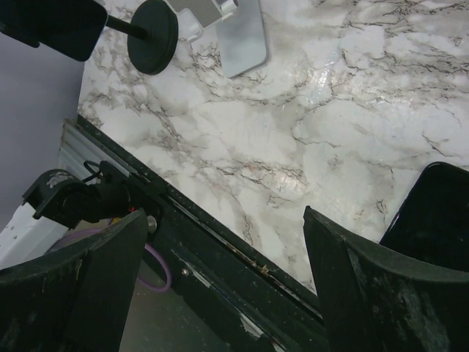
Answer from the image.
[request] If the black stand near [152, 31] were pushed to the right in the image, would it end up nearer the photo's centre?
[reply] yes
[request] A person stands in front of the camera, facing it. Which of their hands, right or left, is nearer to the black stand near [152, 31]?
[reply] right
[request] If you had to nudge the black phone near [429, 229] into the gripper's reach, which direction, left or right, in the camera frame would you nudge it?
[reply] left
